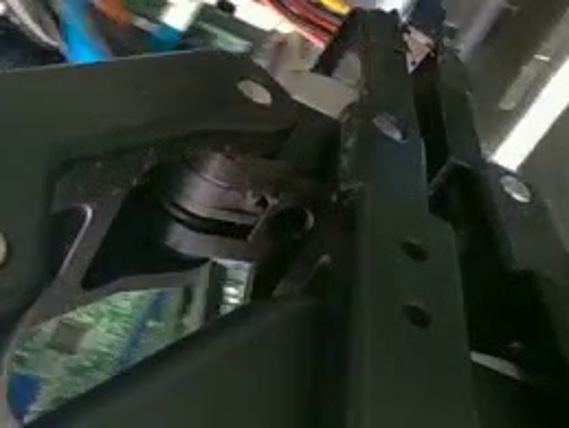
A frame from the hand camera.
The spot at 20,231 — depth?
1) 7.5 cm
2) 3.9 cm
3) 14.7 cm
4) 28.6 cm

1

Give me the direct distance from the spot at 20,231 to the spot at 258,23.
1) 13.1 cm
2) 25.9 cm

2

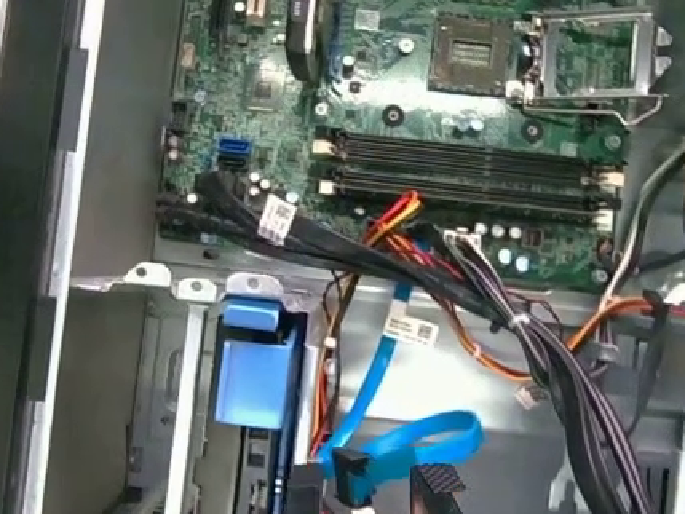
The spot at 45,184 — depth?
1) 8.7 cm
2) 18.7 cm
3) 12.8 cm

2

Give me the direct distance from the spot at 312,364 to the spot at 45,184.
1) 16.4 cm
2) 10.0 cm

2

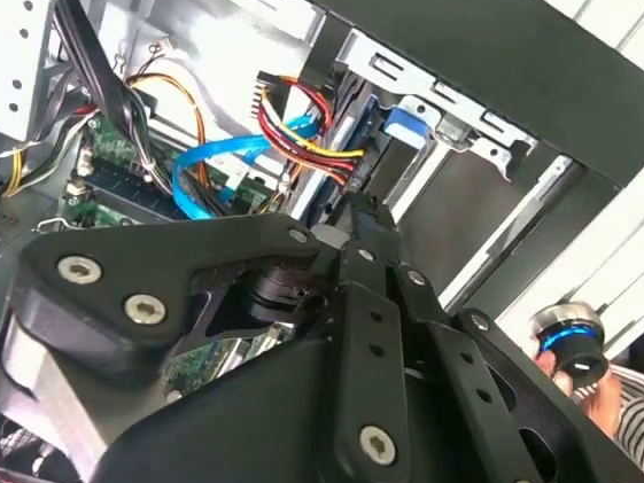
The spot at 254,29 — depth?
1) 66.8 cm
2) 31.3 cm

2

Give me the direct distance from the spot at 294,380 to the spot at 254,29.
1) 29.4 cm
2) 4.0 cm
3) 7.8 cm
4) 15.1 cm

1

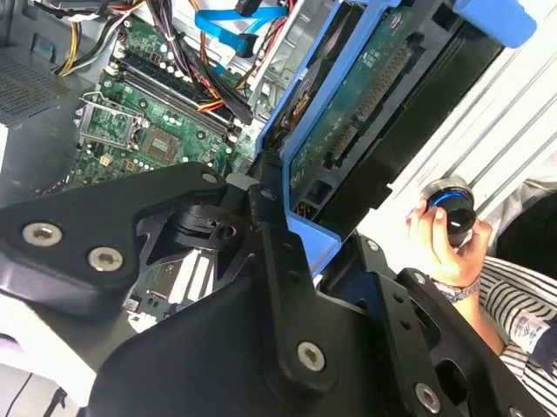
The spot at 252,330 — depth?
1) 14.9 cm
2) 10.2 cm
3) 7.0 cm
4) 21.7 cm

3

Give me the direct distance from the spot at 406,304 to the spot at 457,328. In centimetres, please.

2.1 cm

